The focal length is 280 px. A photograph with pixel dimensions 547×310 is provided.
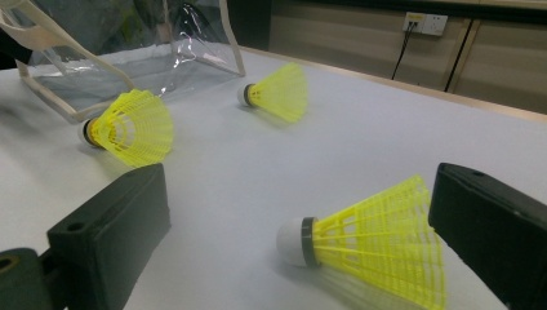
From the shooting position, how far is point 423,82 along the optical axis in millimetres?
1362

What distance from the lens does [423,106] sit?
1.186 feet

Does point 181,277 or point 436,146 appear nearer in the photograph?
point 181,277

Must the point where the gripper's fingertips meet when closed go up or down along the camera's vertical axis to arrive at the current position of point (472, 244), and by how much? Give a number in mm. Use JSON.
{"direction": "down", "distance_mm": 17}

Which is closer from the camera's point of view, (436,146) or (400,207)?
(400,207)

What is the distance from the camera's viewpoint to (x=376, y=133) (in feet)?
0.972

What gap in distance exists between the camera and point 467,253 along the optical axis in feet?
0.250

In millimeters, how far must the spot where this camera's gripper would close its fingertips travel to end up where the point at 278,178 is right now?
117

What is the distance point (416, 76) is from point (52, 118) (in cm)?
146.9

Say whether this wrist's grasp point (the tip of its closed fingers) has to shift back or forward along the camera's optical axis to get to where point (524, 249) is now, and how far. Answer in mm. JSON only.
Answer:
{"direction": "back", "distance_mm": 52}

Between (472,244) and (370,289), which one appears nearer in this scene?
(472,244)

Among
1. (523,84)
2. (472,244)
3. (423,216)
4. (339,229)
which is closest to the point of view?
(472,244)

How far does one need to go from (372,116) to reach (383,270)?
0.235 meters

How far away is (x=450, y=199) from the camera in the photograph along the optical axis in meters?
0.081

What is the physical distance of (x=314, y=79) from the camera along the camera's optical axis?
0.438 metres

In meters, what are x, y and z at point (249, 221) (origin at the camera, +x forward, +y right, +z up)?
(0.189, -0.016, -0.045)

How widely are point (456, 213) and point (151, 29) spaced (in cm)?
39.6

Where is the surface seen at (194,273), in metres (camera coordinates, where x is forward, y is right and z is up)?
(0.156, -0.044, -0.066)

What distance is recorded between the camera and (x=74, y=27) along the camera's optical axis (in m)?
0.325

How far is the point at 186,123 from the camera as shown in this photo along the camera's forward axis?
307 mm

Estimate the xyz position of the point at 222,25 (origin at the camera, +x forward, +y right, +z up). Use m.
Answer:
(0.396, -0.072, 0.183)

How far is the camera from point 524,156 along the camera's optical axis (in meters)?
0.264

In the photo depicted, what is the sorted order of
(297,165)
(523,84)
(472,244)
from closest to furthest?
(472,244) < (297,165) < (523,84)

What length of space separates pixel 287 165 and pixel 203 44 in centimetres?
25.1

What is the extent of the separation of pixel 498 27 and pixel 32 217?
1.518 metres

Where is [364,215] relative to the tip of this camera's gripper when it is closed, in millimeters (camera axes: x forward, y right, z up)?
(24, 36, -23)

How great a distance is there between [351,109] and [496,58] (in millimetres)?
1209
